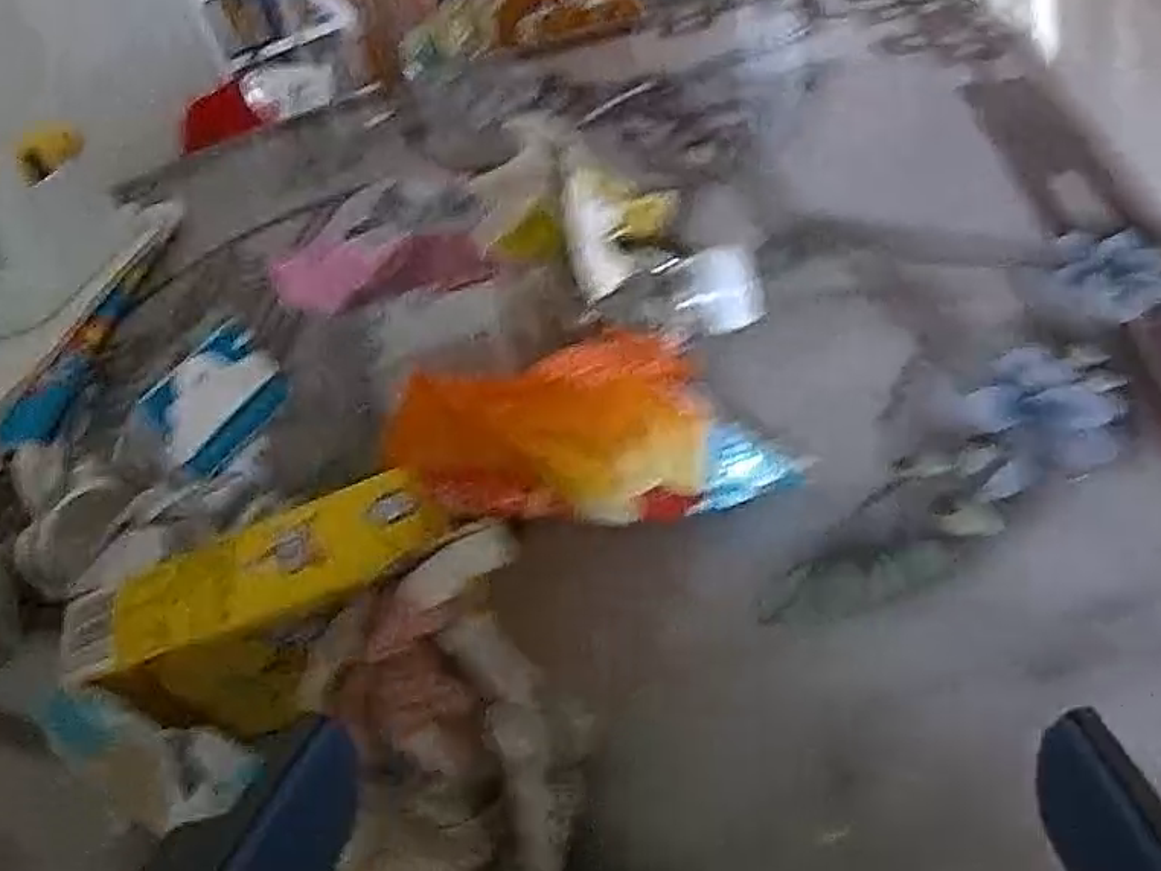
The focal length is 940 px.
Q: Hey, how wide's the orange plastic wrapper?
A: 4.8 centimetres
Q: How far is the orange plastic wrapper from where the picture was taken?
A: 27.4 centimetres
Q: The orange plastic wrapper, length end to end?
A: 9.7 centimetres
